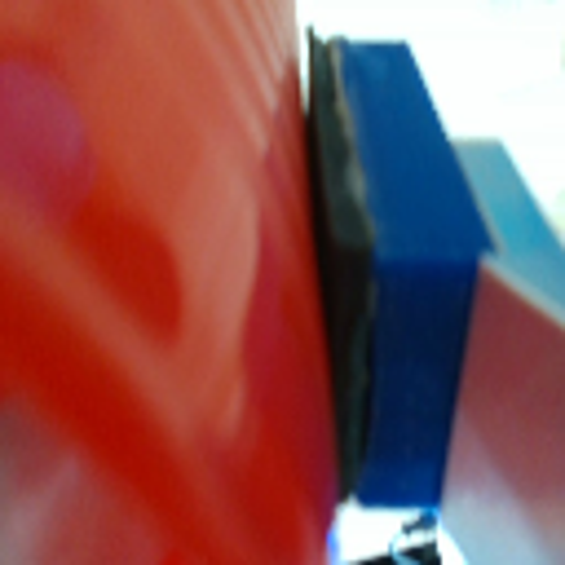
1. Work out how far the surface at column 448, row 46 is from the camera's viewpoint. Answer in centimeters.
36.1 cm.
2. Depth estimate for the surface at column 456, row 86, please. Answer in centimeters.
Approximately 37.4 cm.
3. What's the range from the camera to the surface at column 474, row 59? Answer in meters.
0.367 m.
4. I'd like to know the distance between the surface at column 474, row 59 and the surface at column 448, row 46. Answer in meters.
Approximately 0.021 m.
